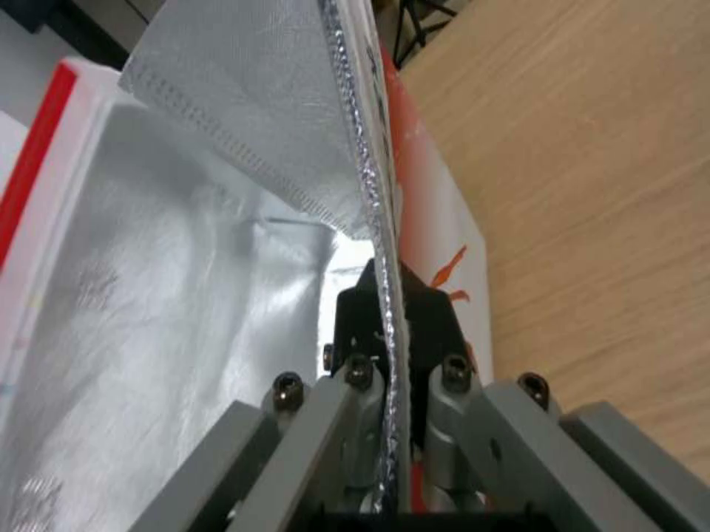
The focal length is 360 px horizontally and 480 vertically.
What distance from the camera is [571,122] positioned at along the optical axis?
0.35 meters

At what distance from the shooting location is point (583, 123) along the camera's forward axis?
1.136 feet

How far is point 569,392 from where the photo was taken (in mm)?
283

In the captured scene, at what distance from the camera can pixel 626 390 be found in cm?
26.3

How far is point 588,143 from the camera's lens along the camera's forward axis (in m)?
0.34

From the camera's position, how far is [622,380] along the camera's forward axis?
26.5 cm

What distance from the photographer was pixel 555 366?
292 millimetres
